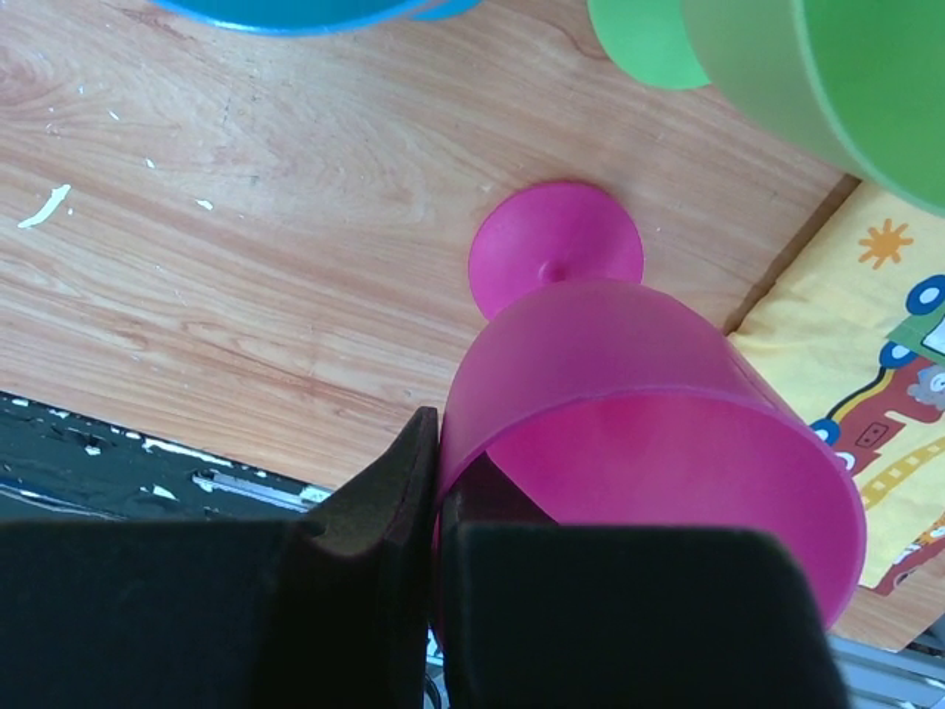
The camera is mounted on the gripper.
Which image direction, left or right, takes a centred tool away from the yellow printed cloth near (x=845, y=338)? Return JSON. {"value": "left"}
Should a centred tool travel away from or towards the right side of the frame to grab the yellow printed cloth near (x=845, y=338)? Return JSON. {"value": "towards"}
